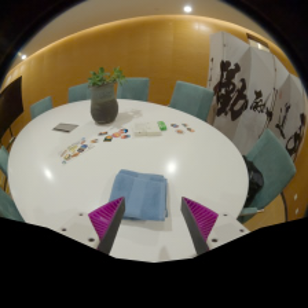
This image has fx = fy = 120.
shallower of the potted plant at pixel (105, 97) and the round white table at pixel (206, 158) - The round white table.
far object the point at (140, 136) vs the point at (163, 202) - The point at (140, 136).
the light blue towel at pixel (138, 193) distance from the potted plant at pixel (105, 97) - 609mm.
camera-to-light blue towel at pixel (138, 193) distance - 354mm.
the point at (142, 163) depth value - 514mm.
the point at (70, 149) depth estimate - 557mm.
